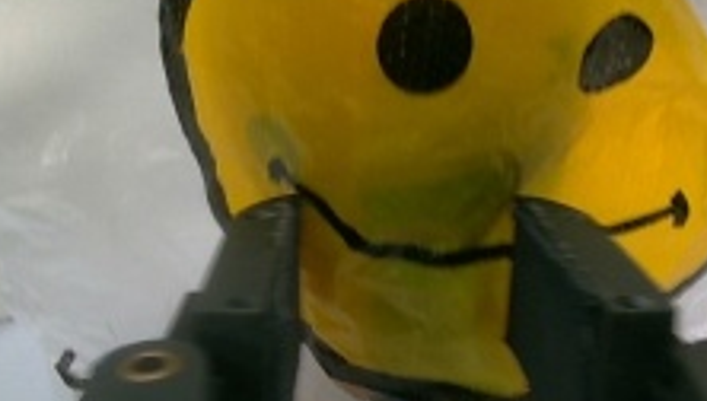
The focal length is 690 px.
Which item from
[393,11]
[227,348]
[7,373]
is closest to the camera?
[227,348]

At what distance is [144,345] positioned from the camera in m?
0.07

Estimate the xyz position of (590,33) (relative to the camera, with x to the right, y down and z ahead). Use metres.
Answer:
(0.034, -0.024, 0.099)

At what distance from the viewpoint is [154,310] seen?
14.3cm

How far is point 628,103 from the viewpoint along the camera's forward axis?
10.4 centimetres

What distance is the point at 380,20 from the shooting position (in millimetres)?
100

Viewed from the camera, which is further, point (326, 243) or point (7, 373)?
point (7, 373)

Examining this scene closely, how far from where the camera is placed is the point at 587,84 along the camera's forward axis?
0.10 meters

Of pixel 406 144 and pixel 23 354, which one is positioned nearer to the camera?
pixel 406 144

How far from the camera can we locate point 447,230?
0.363 feet

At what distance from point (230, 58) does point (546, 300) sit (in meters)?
0.06

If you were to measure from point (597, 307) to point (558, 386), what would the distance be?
0.01m

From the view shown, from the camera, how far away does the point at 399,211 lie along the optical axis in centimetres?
11.0

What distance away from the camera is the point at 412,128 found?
0.10m

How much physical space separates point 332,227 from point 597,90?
46 mm

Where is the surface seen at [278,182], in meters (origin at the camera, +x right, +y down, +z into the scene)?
(-0.012, -0.003, 0.115)

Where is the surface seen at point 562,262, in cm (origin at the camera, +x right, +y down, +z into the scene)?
(2.6, 0.8, 8.5)

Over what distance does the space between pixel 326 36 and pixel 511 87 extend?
0.092ft

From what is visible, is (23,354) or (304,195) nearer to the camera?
(304,195)

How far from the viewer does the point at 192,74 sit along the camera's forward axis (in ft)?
0.37

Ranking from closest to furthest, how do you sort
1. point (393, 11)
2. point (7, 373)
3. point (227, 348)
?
point (227, 348) → point (393, 11) → point (7, 373)
